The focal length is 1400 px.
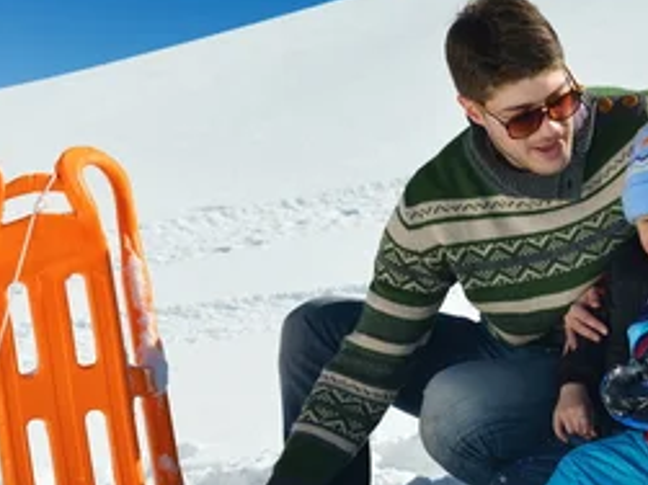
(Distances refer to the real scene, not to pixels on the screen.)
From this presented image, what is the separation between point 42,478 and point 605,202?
6.70ft

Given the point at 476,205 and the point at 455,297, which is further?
the point at 455,297

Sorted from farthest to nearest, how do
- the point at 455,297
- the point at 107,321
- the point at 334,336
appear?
1. the point at 455,297
2. the point at 334,336
3. the point at 107,321

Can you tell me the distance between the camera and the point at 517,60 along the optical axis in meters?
2.78

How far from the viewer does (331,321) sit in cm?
329

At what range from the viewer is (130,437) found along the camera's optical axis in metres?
2.79

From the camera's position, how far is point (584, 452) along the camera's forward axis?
265 centimetres

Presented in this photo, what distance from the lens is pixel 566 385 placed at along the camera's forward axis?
2.79m

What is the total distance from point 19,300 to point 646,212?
17.6 feet

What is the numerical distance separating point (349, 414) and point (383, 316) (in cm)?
23

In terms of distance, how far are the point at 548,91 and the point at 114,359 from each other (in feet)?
3.34

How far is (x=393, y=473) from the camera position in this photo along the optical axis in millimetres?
3825

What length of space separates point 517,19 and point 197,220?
7.83 m

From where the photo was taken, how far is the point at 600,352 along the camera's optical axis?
2832 millimetres

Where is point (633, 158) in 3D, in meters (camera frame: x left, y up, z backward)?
(-0.62, 0.17, -2.75)

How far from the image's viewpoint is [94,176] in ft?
45.3

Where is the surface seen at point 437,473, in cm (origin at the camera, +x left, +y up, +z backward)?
(-32, -66, -397)

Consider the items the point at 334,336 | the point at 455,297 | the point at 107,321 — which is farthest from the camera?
the point at 455,297

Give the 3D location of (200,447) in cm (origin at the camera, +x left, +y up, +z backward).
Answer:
(39, -64, -439)

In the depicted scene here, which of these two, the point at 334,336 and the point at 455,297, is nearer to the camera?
the point at 334,336

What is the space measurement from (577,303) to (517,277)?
0.57 feet

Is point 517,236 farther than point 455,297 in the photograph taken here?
No

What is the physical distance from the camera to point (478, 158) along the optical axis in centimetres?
299
